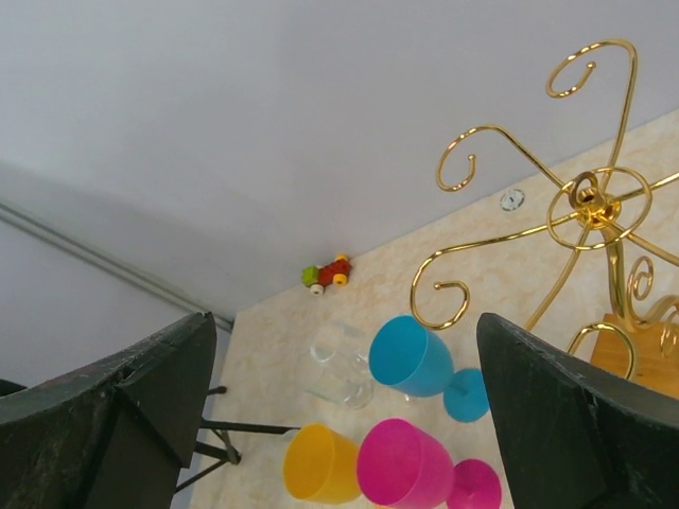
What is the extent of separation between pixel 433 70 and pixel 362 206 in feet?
0.927

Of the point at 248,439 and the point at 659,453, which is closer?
the point at 659,453

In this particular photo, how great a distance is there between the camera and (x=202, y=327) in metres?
0.135

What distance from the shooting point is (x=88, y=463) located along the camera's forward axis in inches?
3.13

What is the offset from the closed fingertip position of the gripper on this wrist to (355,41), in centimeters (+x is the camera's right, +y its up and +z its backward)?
(2.1, 29.7, -44.5)

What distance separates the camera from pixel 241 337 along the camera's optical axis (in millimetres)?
1089

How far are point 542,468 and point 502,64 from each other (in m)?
0.607

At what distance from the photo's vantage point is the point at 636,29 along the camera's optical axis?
1.776ft

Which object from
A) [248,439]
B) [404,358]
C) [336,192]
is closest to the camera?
[404,358]

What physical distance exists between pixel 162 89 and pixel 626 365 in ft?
2.289

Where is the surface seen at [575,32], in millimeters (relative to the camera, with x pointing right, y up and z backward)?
(291, 274, -553)

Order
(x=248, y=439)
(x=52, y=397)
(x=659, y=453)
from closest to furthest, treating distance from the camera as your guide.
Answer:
1. (x=659, y=453)
2. (x=52, y=397)
3. (x=248, y=439)

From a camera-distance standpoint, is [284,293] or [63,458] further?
[284,293]

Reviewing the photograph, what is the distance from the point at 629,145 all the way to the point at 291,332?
2.256ft

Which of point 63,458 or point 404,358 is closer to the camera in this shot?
point 63,458

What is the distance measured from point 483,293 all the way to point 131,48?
60.3cm

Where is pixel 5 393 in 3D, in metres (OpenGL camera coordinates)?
(-0.440, -0.185, -0.613)

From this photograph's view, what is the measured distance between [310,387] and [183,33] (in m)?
0.550

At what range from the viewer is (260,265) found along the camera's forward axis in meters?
0.998

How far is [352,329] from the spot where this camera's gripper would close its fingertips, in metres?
0.650

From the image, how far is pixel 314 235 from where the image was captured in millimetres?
906

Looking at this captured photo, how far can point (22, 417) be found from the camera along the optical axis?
2.69 inches

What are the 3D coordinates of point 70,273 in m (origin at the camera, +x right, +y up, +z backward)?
(-0.549, -0.038, -0.948)

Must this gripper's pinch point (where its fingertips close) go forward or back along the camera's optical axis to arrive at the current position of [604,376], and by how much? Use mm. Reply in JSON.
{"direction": "back", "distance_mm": 58}

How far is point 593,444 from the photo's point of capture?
0.248 ft

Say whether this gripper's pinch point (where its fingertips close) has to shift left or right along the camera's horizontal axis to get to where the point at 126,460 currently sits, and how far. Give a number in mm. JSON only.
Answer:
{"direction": "left", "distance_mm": 44}

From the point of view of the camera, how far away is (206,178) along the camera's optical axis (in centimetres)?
81.1
